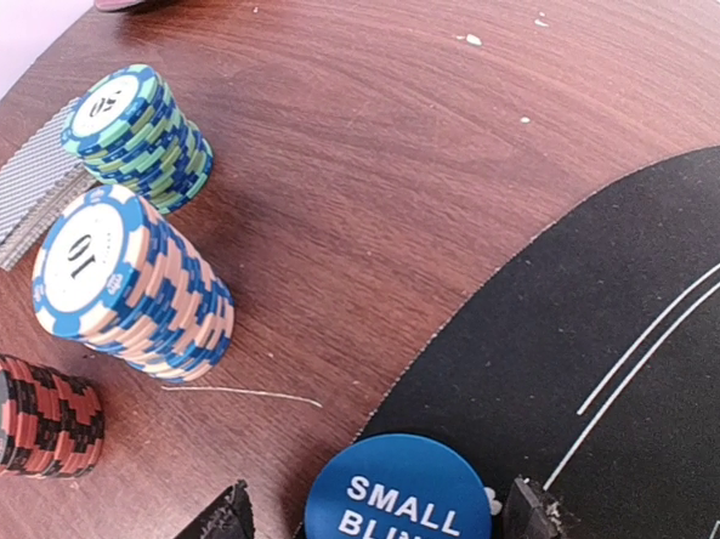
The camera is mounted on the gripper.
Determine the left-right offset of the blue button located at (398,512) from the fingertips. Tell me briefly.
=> Looks like 0.4 cm to the right.
